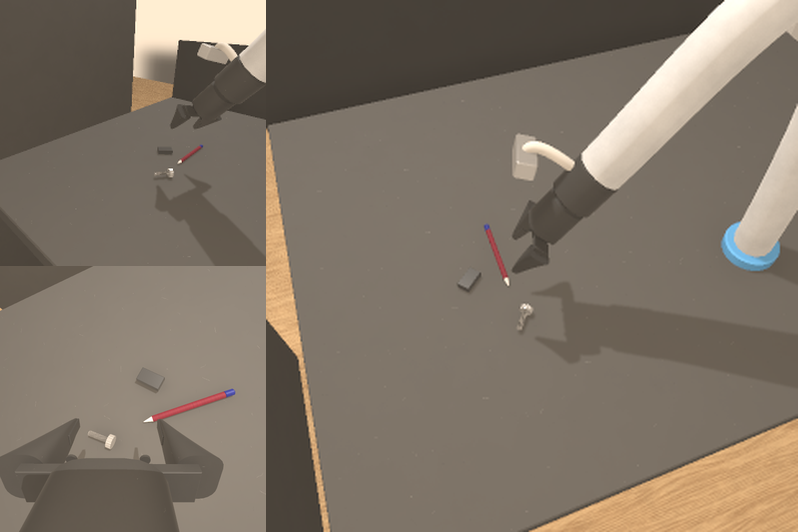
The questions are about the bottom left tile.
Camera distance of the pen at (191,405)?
22.4 cm.
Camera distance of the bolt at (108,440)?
22.3 cm.
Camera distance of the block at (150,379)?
23.9 cm.
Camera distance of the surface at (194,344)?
25.1 cm.
